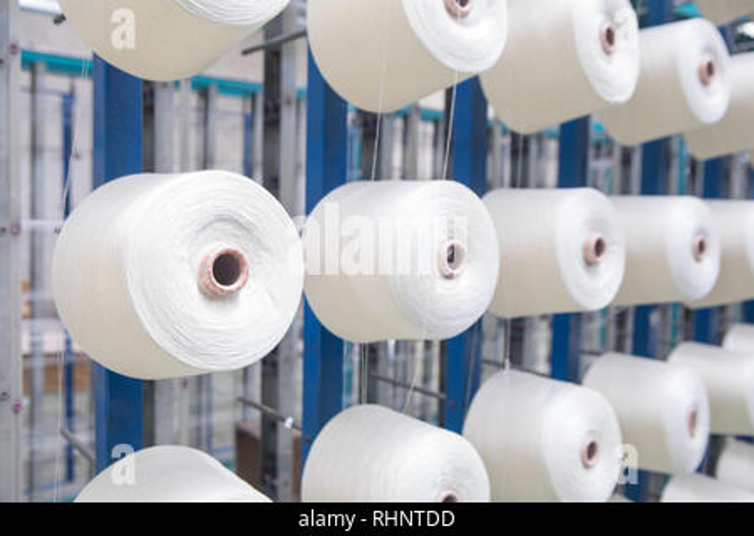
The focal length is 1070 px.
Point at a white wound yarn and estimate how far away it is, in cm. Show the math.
Position in the image: (173, 275)
Edges: (52, 282), (300, 265)
Apparent span = sqrt((300 - 52)^2 + (282 - 265)^2) = 249 px
Physical span ≈ 23.7 cm
Depth = focal length * physical span / apparent span = 1070 * 23.7 / 249 = 101.8 cm
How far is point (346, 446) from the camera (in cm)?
120.7
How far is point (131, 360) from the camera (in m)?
1.02
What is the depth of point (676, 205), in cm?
149.3
